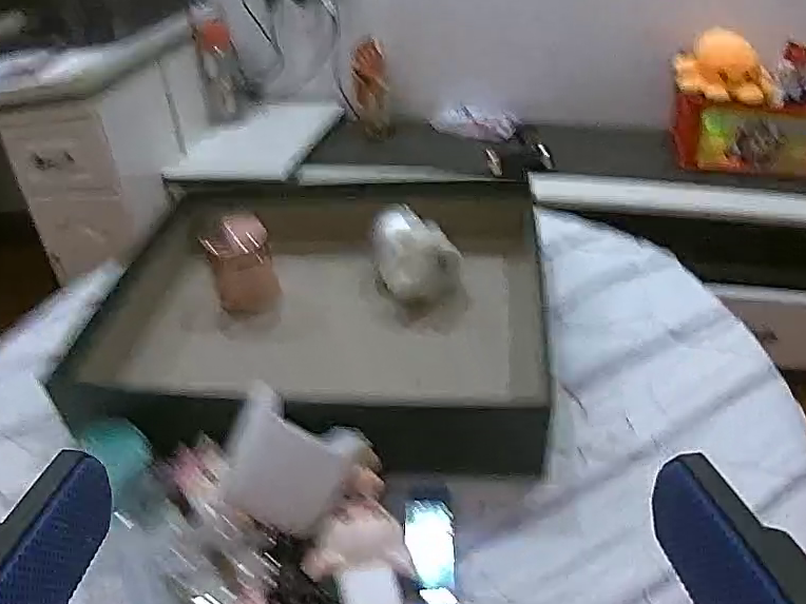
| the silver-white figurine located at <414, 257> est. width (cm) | 5.2 |
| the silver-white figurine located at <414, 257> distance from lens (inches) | 16.6 |
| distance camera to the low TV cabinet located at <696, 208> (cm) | 109.2 |
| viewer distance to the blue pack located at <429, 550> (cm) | 27.4 |
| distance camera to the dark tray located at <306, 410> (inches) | 12.2 |
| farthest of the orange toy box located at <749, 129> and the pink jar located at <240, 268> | orange toy box |
